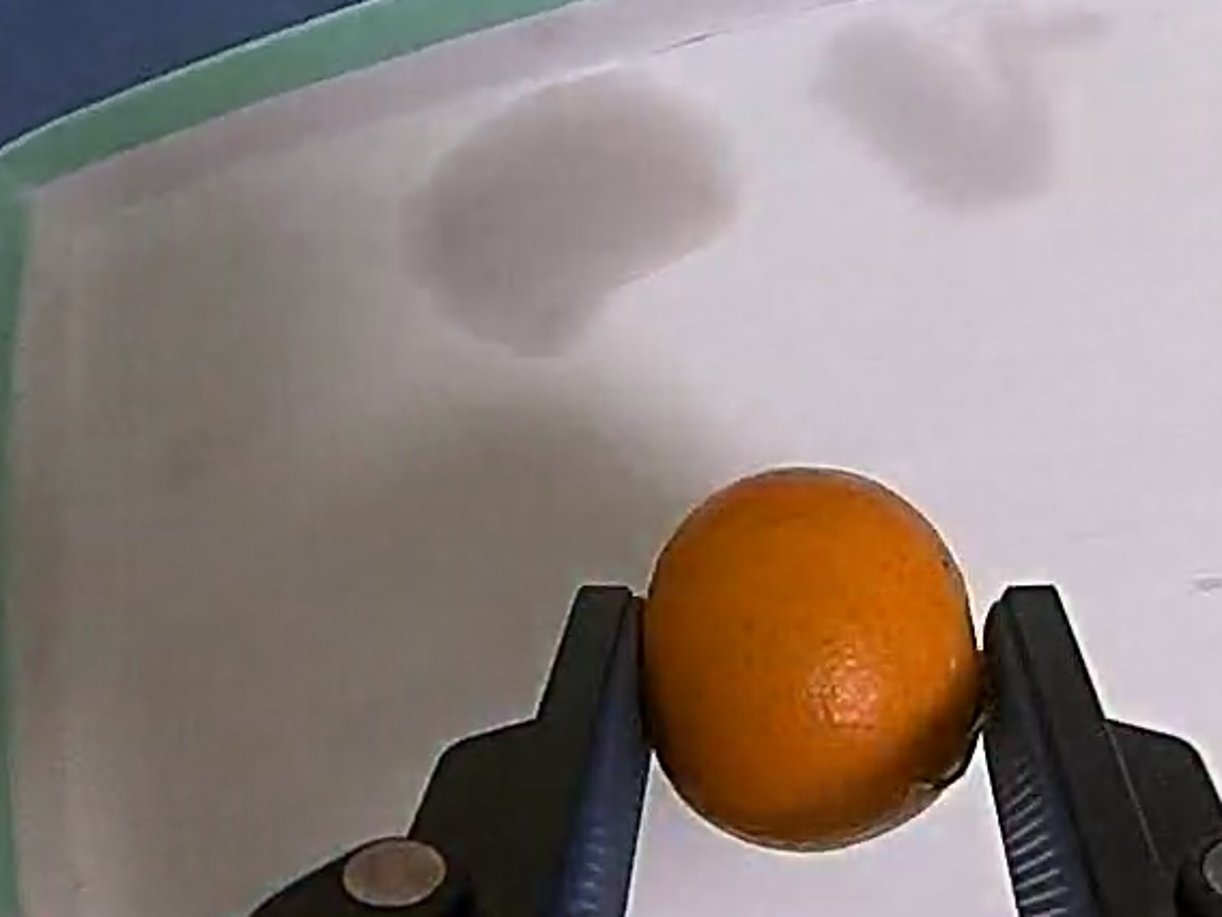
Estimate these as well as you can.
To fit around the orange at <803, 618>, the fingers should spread 3 cm.
